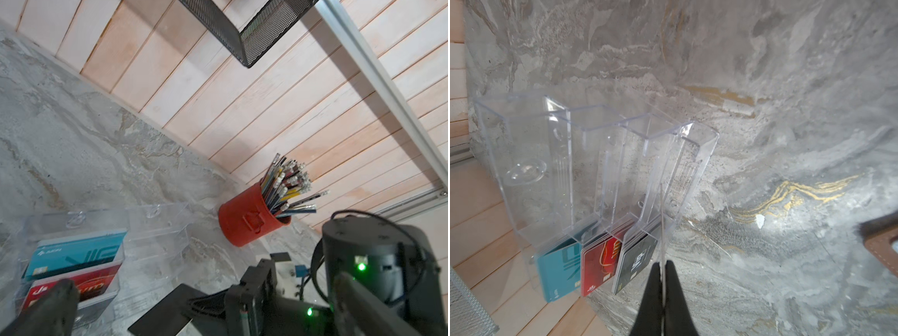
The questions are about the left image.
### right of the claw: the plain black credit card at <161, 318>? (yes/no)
No.

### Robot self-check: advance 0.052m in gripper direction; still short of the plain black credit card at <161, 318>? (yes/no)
Yes.

